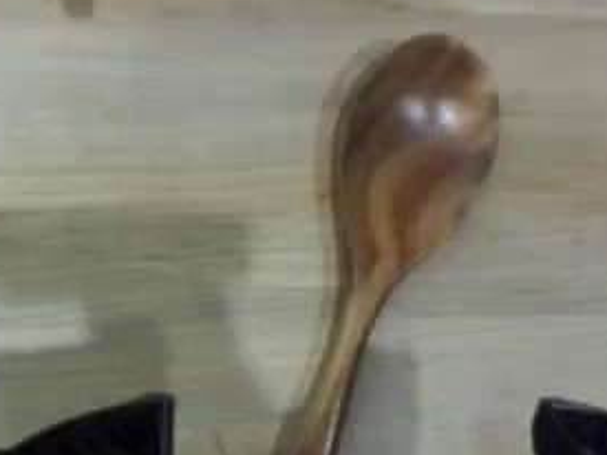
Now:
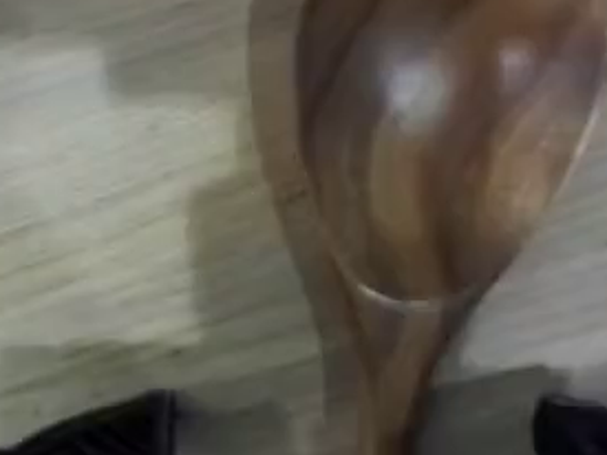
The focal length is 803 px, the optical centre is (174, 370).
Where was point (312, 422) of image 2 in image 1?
[308, 329]
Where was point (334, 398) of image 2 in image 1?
[323, 318]
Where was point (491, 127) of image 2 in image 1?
[433, 182]
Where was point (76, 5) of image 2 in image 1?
[236, 69]
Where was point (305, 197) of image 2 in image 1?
[330, 200]
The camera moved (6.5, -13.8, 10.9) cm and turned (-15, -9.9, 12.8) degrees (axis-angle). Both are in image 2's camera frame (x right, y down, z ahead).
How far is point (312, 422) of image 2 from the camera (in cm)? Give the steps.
Same point in image 1: (308, 329)
Lens distortion: small
Corrected for the turn = (308, 329) rotated by (15, 9.9, -12.8) degrees = (429, 55)
Shift in y = 55 − 422 = -367 px
Pixels from centre = 55 − 370 = -315 px
Depth = (focal length × move down − pixels from centre × move ahead) / shift = (803 × (-13.8) − (-315) × 10.9) / (-367) = (-11081.4 − (-3433.5)) / (-367) = -7647.9 / (-367) = 20.8 cm
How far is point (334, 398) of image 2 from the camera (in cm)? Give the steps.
Same point in image 1: (323, 318)
Lens distortion: small
Corrected for the turn = (323, 318) rotated by (15, 9.9, -12.8) degrees = (444, 38)
Shift in y = 38 − 398 = -360 px
Pixels from centre = 38 − 370 = -332 px
Depth = (focal length × move down − pixels from centre × move ahead) / shift = (803 × (-13.8) − (-332) × 10.9) / (-360) = (-11081.4 − (-3618.8)) / (-360) = -7462.6 / (-360) = 20.7 cm
